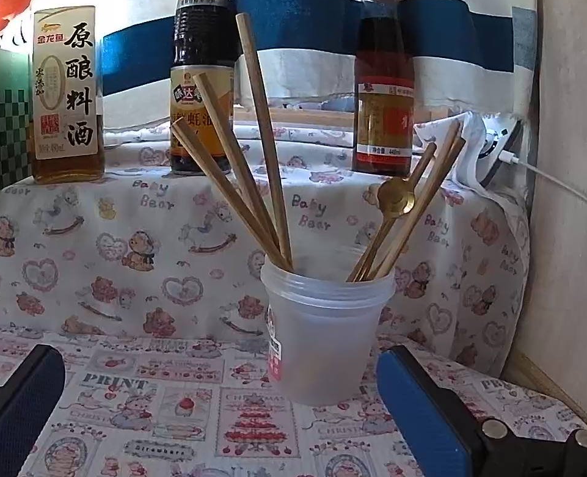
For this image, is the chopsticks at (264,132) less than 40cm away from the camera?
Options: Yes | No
Yes
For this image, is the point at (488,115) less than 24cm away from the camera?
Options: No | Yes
No
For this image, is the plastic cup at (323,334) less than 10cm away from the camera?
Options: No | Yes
No
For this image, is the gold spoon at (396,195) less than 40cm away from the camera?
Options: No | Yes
Yes
